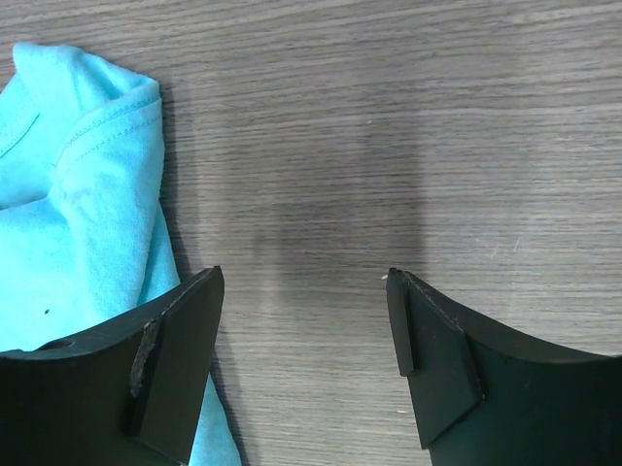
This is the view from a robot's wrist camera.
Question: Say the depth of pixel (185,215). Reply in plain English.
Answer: Its depth is about 172 mm.

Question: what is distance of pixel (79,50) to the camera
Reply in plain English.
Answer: Looks like 161 mm.

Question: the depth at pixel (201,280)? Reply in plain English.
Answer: It's about 127 mm away.

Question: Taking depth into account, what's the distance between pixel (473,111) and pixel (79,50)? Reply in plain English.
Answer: Looks like 165 mm.

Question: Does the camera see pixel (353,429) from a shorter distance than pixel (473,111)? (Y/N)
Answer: N.

